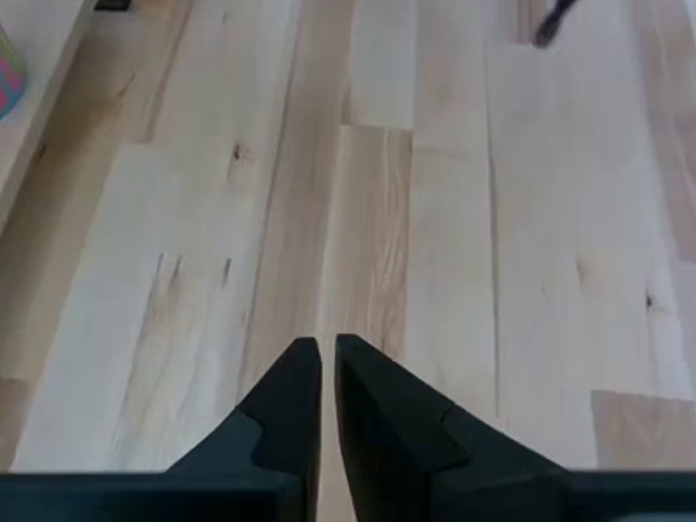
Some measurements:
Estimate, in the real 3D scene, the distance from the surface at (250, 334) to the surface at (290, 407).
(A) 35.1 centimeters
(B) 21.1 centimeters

(B) 21.1 centimeters

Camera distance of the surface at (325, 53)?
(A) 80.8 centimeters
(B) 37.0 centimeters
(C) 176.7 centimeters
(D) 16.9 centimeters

(B) 37.0 centimeters

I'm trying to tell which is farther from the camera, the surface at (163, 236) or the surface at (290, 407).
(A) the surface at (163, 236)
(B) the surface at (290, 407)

(A) the surface at (163, 236)

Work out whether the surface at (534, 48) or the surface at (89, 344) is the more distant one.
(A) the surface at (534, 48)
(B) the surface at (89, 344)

(A) the surface at (534, 48)

